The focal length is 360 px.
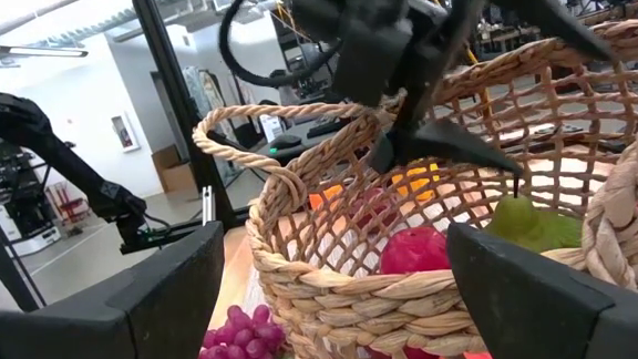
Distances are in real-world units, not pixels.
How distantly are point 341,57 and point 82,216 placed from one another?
216.98 inches

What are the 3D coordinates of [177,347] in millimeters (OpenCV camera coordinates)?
(-29, 35, 75)

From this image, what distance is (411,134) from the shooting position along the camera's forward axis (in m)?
0.275

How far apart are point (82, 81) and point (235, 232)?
5.469 metres

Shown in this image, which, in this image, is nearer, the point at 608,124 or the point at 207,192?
the point at 608,124

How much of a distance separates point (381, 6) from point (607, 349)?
199 millimetres

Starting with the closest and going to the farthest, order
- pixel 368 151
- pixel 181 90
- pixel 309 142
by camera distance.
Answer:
pixel 368 151 → pixel 181 90 → pixel 309 142

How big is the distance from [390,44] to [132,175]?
5835mm

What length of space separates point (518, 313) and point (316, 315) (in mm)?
92

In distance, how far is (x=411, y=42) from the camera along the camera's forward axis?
0.239 m

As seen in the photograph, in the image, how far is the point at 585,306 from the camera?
64 millimetres

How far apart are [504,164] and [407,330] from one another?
0.207 meters

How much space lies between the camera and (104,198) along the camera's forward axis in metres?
0.811

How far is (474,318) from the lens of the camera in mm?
96

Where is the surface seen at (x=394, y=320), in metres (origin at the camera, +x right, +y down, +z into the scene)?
(0.026, 0.049, 0.127)

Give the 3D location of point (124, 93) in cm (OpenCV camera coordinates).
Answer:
(-282.0, -124.6, 514.5)

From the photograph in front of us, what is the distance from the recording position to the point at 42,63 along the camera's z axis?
4.789m

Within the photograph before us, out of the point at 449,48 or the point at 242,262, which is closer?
the point at 449,48

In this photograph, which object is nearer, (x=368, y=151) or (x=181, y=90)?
(x=368, y=151)

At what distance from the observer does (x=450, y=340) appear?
4.62 inches

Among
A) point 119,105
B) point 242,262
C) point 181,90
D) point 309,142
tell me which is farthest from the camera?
point 119,105

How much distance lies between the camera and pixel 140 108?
5.241m

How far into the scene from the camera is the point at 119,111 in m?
5.161
